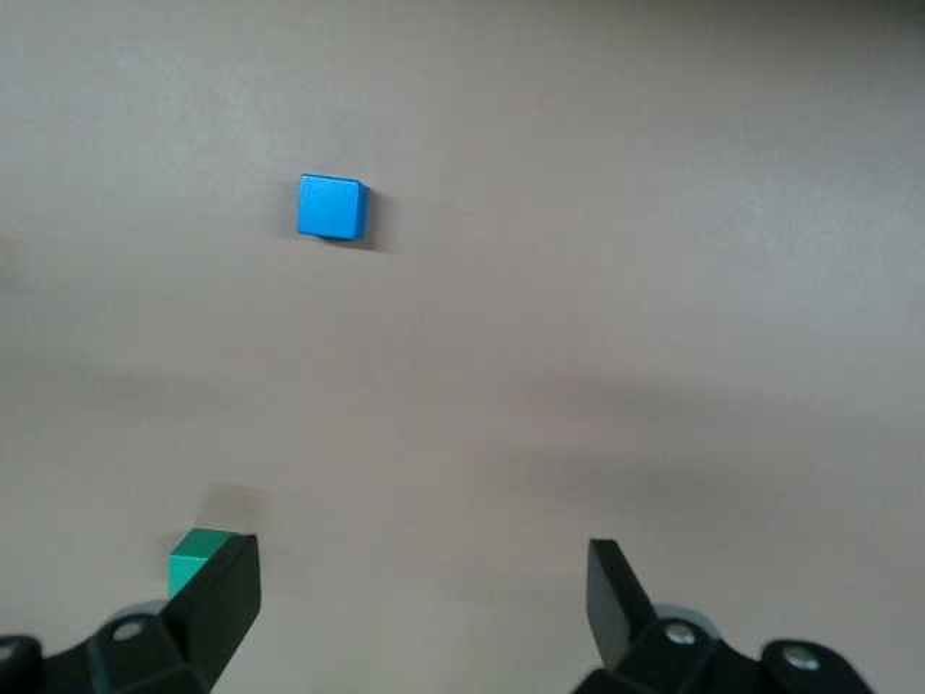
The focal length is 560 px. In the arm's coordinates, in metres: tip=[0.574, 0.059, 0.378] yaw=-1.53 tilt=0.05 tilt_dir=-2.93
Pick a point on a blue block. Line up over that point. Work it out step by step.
Blue block: pixel (333, 203)
Spot straight below the gripper: (447, 346)
Offset right in the picture ≈ -0.093 m
Offset up in the picture ≈ 0.131 m
Picture right, in the arm's axes = (cos(yaw), sin(yaw)) = (cos(-1.53), sin(-1.53)) = (0.041, -0.999)
Picture up, in the arm's axes = (-sin(yaw), cos(yaw)) = (0.999, 0.041)
Move = offset right × picture right + offset up × picture up = -0.093 × (0.041, -0.999) + 0.131 × (0.999, 0.041) = (0.127, 0.098) m
New position = tip + move = (0.574, 0.059) + (0.127, 0.098) = (0.701, 0.157) m
Length of the move = √(0.127² + 0.098²) = 0.160 m
Lined up to begin with (within 0.02 m)? 0.160 ≥ 0.02, so no
